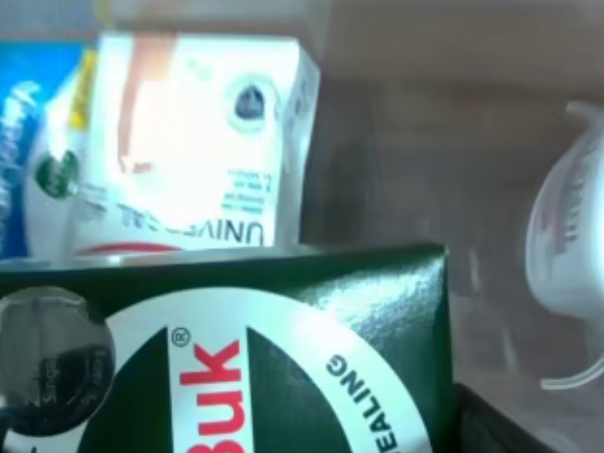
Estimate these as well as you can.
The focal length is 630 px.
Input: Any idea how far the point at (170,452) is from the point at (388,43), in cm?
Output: 21 cm
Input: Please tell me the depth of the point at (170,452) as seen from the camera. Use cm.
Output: 8 cm
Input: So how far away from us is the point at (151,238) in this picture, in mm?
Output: 216 mm
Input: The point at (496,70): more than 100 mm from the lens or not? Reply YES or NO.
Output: YES
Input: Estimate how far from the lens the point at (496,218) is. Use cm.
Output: 24 cm
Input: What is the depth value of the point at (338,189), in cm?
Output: 25 cm
